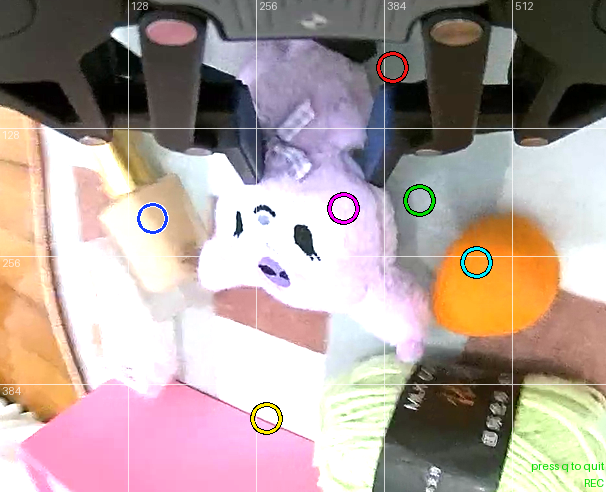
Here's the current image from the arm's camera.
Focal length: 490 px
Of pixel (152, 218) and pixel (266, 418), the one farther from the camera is pixel (266, 418).
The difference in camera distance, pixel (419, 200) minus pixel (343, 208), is 45 millimeters.
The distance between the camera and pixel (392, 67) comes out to 169 millimeters.
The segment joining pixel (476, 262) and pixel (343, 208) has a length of 48 millimeters.
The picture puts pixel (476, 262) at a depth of 150 millimeters.
